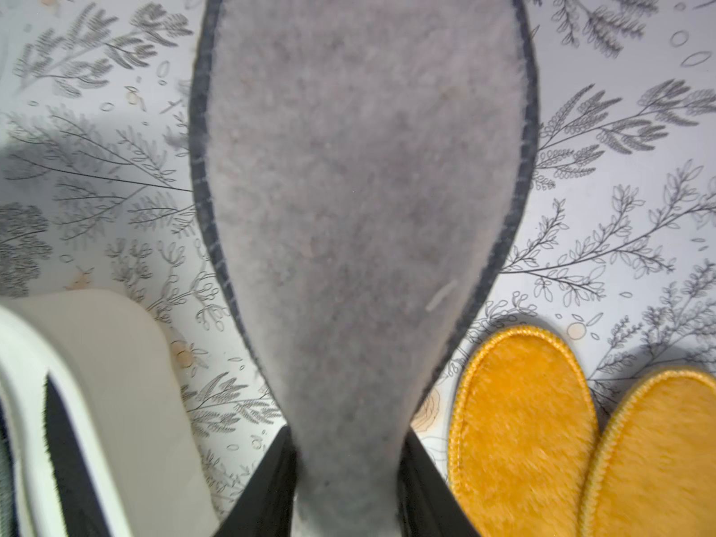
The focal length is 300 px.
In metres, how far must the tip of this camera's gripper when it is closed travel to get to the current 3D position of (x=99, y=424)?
0.10

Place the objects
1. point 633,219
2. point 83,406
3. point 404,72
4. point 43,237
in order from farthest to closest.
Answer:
point 43,237, point 633,219, point 83,406, point 404,72

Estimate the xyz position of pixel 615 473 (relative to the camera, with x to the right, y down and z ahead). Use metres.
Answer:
(0.129, 0.096, 0.158)

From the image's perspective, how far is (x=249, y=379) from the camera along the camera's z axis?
0.18 m

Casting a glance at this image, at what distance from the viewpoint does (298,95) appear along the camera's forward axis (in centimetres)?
6.2

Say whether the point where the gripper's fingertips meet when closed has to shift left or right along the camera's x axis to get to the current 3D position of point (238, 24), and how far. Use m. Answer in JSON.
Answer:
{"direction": "left", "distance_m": 0.019}

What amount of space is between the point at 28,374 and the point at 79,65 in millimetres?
181

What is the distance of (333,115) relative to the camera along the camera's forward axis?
0.06 meters

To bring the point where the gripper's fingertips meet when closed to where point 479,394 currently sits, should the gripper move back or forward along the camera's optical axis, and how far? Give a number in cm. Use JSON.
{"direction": "forward", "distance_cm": 6.8}

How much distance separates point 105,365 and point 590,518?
0.25 meters

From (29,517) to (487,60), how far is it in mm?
354

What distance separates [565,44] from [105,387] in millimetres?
247

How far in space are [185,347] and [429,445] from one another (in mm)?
154

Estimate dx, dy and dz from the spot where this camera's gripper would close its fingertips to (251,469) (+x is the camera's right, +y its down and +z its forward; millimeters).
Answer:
(-63, 68, 92)

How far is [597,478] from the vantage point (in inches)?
6.25

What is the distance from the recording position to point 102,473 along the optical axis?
0.11 meters

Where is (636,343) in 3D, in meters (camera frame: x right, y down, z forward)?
(0.140, 0.035, 0.160)

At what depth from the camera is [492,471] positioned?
0.553 feet

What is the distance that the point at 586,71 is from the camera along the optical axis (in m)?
0.14

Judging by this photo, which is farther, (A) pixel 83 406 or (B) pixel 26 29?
(B) pixel 26 29

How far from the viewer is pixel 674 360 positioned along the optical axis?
0.16 meters

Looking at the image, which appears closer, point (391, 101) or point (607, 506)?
point (391, 101)

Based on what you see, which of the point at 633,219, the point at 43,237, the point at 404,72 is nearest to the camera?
the point at 404,72

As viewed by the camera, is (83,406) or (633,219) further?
(633,219)

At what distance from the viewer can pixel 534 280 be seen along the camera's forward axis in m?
0.16

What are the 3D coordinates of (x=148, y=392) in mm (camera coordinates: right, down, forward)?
(-107, 59, 146)
